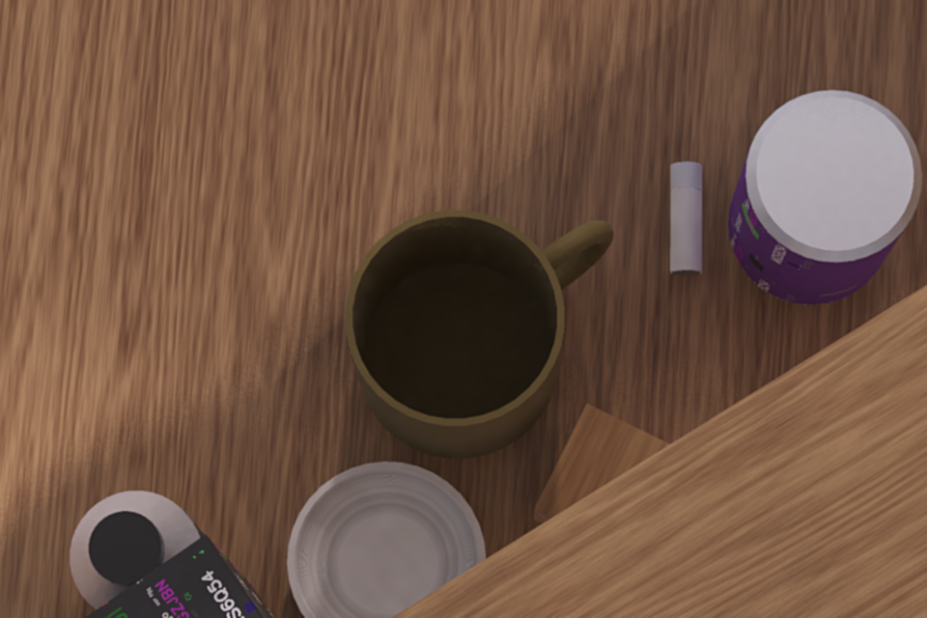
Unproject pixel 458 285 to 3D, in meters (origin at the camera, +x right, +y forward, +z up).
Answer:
(-0.002, 1.393, 0.011)

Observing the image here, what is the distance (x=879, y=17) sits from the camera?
55.79 inches

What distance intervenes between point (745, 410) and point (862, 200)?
1.437ft

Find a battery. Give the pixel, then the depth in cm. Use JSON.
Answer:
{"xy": [686, 218], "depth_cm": 138.7}

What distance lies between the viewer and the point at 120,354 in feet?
4.571

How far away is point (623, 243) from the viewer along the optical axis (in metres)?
1.400

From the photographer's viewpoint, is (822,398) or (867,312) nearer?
(822,398)

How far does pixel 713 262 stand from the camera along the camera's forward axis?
1398 mm

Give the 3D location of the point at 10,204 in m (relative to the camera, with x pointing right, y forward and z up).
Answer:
(-0.207, 1.406, 0.048)

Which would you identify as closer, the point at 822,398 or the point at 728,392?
the point at 822,398

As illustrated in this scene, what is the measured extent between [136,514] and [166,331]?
153 mm

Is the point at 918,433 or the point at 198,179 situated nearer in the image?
the point at 918,433

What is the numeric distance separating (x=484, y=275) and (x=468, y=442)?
96 millimetres

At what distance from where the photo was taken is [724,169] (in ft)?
4.611

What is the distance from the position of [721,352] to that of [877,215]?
13.1 centimetres

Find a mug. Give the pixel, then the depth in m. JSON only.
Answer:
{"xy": [463, 327], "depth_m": 1.390}

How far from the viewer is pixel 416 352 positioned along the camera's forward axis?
1388mm

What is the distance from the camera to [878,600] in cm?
85.8

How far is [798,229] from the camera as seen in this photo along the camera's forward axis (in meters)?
1.288
